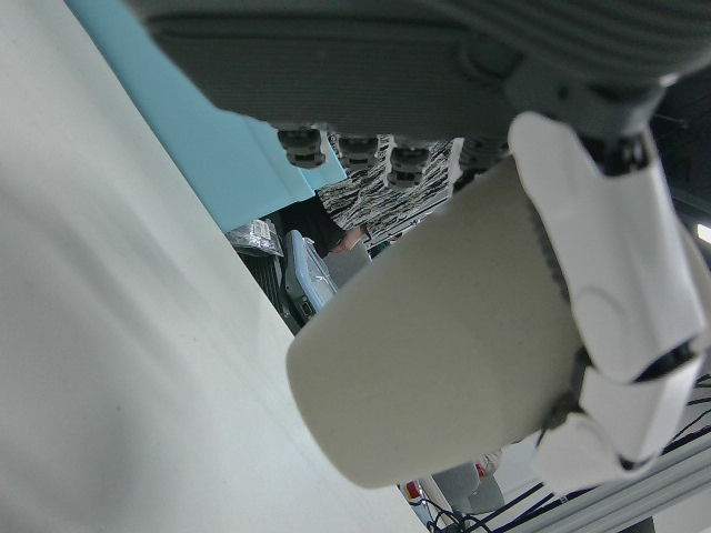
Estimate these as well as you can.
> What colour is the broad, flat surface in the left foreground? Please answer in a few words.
White or light grey
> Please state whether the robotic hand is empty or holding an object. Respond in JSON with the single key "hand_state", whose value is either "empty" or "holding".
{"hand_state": "holding"}
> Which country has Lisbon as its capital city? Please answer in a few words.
Portugal
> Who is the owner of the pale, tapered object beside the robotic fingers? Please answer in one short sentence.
The owner of the object cannot be determined from the photo.
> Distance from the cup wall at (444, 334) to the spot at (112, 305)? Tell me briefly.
Roughly 6.9 inches in a straight line.
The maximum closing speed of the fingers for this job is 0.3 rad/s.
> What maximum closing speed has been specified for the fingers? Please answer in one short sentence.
The specified maximum closing speed is 0.3 rad/s.
